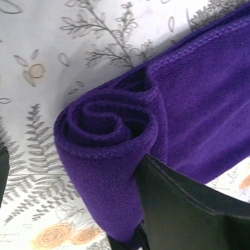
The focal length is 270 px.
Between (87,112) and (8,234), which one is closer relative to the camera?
(87,112)

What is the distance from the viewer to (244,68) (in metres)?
0.189

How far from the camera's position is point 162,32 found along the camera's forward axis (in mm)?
150

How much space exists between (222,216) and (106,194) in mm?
93

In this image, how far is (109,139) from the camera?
5.22 inches

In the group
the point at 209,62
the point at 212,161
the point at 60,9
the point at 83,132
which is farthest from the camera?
the point at 212,161

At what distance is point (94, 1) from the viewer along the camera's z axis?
11.6 cm

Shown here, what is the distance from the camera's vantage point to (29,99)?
128 mm

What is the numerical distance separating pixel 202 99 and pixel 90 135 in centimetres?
8.8

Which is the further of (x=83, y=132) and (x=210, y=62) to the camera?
(x=210, y=62)

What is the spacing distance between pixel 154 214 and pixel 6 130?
8.2 cm

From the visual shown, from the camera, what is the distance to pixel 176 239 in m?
0.094

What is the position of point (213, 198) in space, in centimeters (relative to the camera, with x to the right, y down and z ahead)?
(2.7, 2.3, 9.0)

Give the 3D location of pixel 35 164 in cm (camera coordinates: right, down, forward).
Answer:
(-5.5, 2.4, 15.8)

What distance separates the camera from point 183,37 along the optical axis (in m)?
0.160

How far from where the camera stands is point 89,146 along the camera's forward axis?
5.25 inches

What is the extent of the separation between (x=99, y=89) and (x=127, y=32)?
0.032 metres
